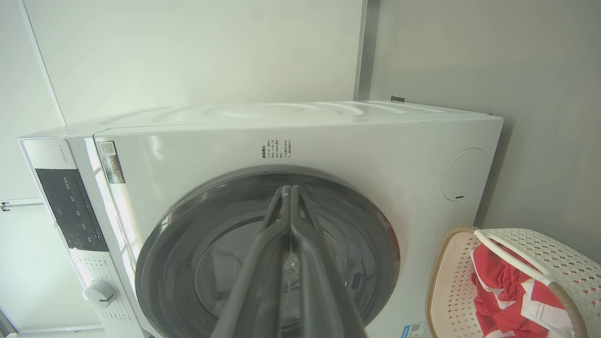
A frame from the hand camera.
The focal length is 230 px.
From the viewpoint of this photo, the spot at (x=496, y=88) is 0.455 m away.
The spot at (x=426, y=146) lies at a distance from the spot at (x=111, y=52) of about 1.010 m.
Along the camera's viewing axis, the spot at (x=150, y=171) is 0.361 m out.
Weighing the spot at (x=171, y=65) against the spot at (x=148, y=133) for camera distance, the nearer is the spot at (x=148, y=133).
